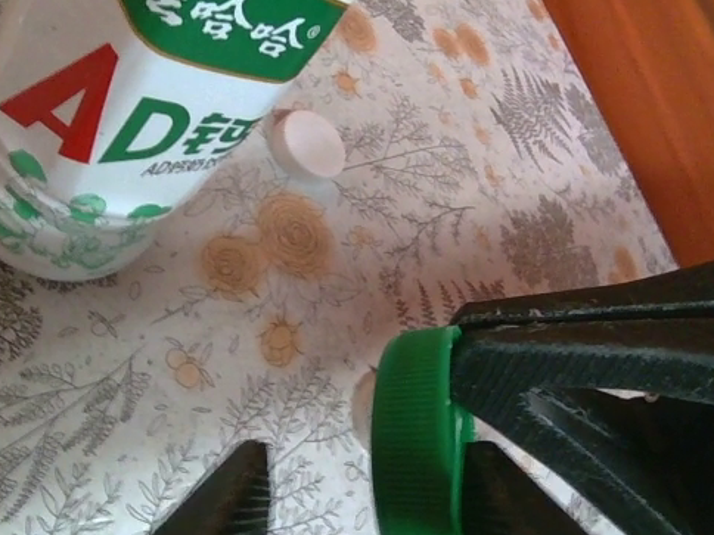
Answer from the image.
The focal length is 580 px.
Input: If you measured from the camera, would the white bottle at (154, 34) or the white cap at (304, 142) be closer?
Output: the white bottle
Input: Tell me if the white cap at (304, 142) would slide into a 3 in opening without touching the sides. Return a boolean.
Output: true
